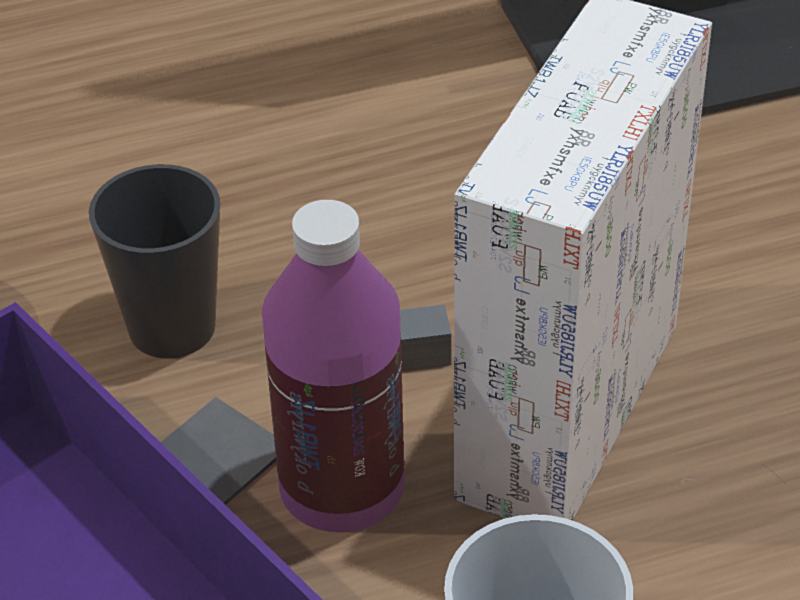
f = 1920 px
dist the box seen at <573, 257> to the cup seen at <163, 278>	0.266 metres
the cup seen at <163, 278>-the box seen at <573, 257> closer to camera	the box
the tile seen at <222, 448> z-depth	1.010 metres
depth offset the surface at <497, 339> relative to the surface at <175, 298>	-0.134 metres
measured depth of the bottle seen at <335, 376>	0.892 metres
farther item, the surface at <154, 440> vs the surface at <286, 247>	the surface at <286, 247>
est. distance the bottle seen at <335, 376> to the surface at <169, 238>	0.212 metres
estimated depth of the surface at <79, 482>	0.996 metres
